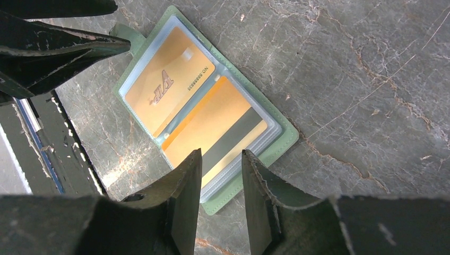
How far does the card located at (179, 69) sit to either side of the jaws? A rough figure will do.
left 4 cm

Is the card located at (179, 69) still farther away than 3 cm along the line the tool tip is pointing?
yep

